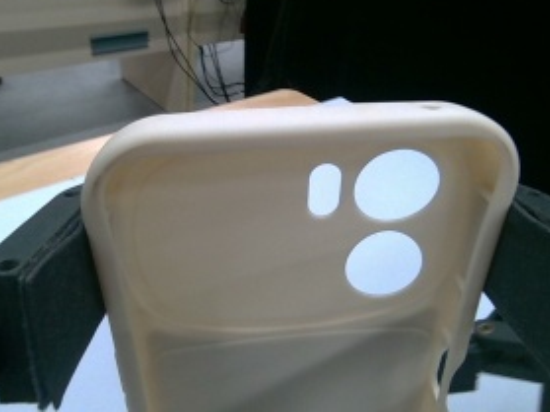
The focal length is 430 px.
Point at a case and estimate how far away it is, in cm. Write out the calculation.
Location: (292, 225)
Opposite edges: (95, 256), (489, 256)
Size in pixels = 489 - 95 = 394 px
Actual size ≈ 7.7 cm
Distance from the camera = focal length × actual size / size in pixels = 430 × 7.7 / 394 = 8.4 cm
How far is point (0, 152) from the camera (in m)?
1.548
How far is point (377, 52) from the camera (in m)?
1.404
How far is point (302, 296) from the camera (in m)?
0.091
